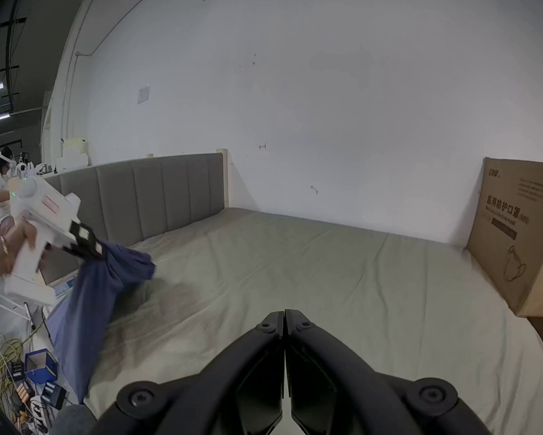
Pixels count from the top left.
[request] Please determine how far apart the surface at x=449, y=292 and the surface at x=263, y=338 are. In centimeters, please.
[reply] 71.4 cm
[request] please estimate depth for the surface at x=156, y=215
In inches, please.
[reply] 34.4 in
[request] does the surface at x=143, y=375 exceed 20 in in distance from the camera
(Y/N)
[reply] N
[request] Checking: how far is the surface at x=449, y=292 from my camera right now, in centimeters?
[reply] 46.1 cm
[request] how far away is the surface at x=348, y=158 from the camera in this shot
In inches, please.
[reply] 38.4 in
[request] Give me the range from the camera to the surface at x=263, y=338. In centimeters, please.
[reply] 7.7 cm
